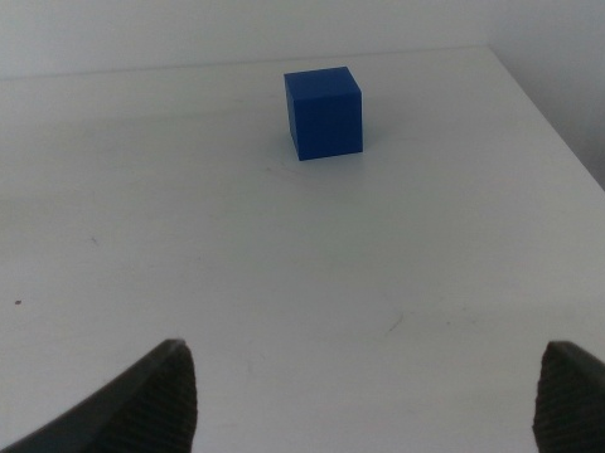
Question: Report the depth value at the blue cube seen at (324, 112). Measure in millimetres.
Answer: 425

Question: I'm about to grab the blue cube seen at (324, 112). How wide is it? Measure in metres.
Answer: 0.054

